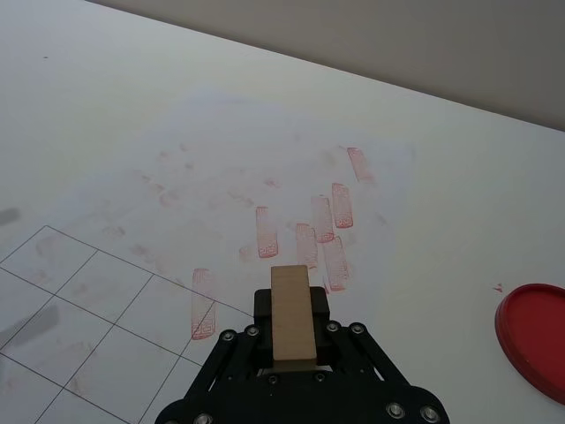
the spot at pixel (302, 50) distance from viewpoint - 41.6cm.
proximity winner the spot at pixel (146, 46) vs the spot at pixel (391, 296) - The spot at pixel (391, 296).
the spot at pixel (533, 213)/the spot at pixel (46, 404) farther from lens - The spot at pixel (533, 213).
